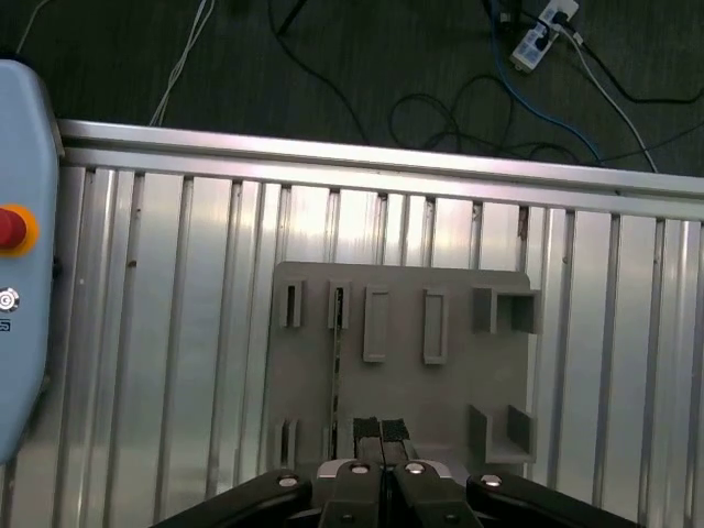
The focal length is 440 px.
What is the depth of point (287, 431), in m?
0.33
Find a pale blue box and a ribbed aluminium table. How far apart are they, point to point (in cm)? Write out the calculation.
Pale blue box: at (23, 164), depth ≈ 30.7 cm
Ribbed aluminium table: at (166, 363), depth ≈ 35.0 cm
Difference across the image ≈ 17.3 cm
Depth difference = 35.0 - 30.7 = 4.3 cm
Straight-line distance = √(difference across the image² + depth difference²) = √(17.3² + 4.3²) = 17.8 cm
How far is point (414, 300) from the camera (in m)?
0.35
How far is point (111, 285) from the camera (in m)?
0.35
